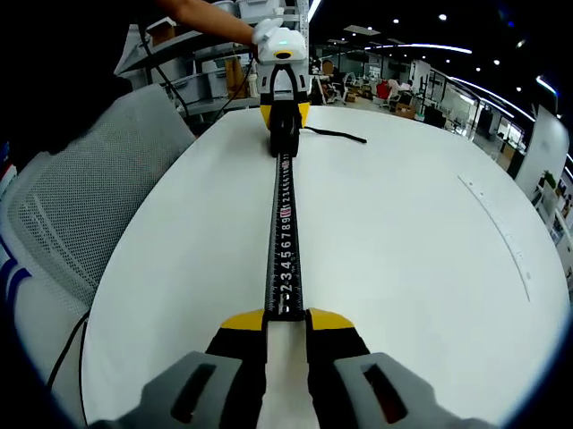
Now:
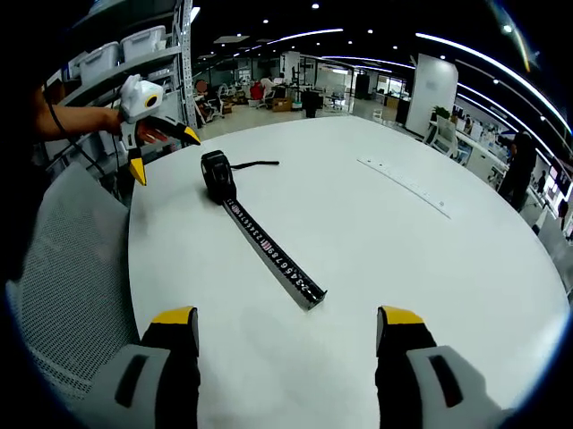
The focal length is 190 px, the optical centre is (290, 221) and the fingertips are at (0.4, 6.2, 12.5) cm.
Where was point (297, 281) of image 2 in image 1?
[284, 274]
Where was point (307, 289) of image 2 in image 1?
[286, 291]
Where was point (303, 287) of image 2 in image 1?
[284, 285]
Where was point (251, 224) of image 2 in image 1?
[288, 184]
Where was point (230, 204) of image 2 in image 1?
[284, 158]
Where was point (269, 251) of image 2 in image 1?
[283, 219]
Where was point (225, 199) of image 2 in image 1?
[281, 152]
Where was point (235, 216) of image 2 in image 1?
[280, 172]
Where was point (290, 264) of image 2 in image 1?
[293, 247]
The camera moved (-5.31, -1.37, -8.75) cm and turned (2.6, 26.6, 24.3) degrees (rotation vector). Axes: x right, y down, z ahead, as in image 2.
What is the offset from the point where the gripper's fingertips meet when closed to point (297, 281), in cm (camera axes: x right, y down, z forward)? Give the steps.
In image 1: (284, 274)
Lens distortion: small
With the camera's turn undone = (284, 274) rotated by (-2.6, -26.6, -24.3) degrees = (219, 307)
Disparity in x = 219 - 297 = -78 px
Pixels from centre = 219 - 290 = -71 px
Depth = (focal length * move right - pixels from centre * move ahead) / disparity = (190 * (-5.31) - (-71) * (-8.75)) / (-78) = (-1008.9 - 621.25) / (-78) = -1630.15 / (-78) = 20.9 cm
Right of the camera: about 0.9 cm
Down from the camera: about 7.0 cm
From the fingertips = (right, down, depth) - fingertips = (0.9, 7.0, 20.9) - (0.4, 6.2, 12.5) = (0.5, 0.8, 8.4) cm
Between the fingers? no
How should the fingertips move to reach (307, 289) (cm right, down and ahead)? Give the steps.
In image 1: (286, 291)
Lens distortion: small
With the camera's turn undone = (286, 291) rotated by (-2.6, -26.6, -24.3) degrees = (229, 322)
Disparity in x = 229 - 307 = -78 px
Pixels from centre = 229 - 290 = -61 px
Depth = (focal length * move right - pixels from centre * move ahead) / disparity = (190 * (-5.31) - (-61) * (-8.75)) / (-78) = (-1008.9 - 533.75) / (-78) = -1542.65 / (-78) = 19.8 cm
Right of the camera: about 1.8 cm
Down from the camera: about 7.5 cm
From the fingertips = (right, down, depth) - fingertips = (1.8, 7.5, 19.8) - (0.4, 6.2, 12.5) = (1.4, 1.3, 7.3) cm
Between the fingers? no
